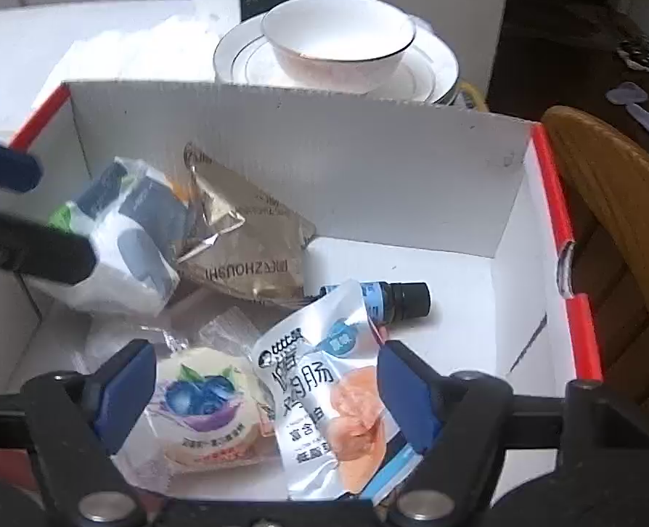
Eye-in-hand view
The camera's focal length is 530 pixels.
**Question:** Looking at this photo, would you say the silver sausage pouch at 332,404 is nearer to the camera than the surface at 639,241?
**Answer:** yes

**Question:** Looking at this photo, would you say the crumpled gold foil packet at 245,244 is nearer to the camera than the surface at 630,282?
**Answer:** yes

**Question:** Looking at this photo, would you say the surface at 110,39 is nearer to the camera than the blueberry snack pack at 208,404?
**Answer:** no

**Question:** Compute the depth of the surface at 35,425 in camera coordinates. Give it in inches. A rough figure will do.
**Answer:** approximately 3in

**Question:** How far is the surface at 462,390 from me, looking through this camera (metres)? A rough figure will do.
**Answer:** approximately 0.09m

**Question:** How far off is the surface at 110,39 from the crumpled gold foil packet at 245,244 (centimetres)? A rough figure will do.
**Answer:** approximately 40cm

